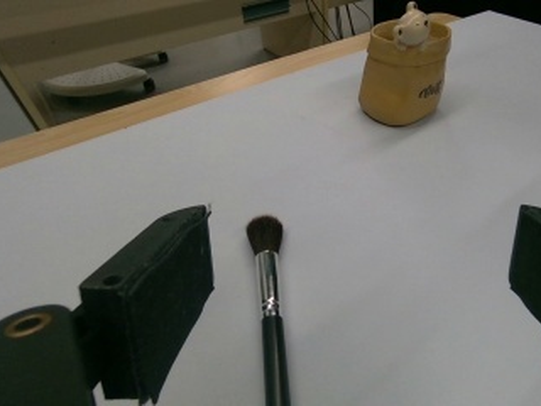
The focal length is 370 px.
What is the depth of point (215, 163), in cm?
32.3
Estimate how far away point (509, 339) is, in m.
0.199
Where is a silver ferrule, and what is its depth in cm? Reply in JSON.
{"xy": [266, 257], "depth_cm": 23.1}
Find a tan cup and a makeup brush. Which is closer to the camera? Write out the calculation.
Tan cup: at (403, 73), depth ≈ 32.3 cm
Makeup brush: at (264, 230), depth ≈ 24.6 cm
Compare the depths: 24.6 < 32.3
Closer: makeup brush
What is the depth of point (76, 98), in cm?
173.9
